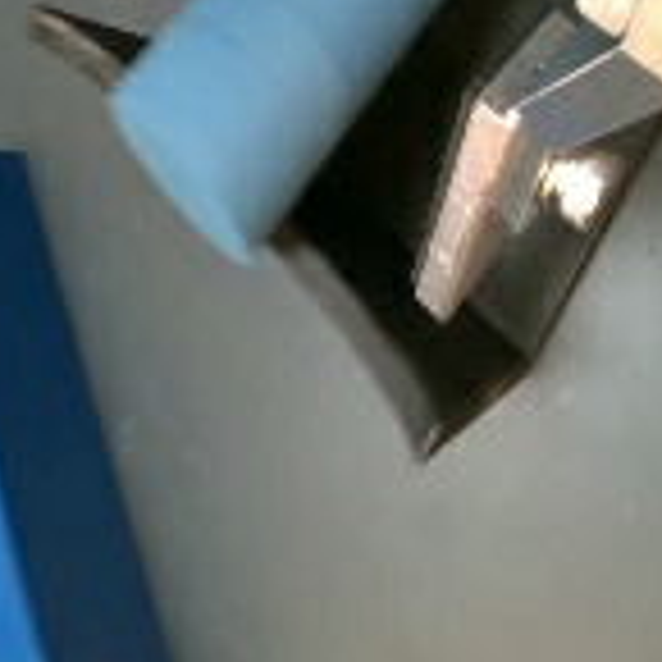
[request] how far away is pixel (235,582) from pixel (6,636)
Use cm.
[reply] 7.3 centimetres
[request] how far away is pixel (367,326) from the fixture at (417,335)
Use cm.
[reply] 1.2 centimetres
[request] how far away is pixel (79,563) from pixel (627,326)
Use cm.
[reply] 17.3 centimetres
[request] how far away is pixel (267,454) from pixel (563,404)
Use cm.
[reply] 8.9 centimetres
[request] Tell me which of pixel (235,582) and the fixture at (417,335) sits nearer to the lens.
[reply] the fixture at (417,335)
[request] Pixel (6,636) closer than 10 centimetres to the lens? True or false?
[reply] false
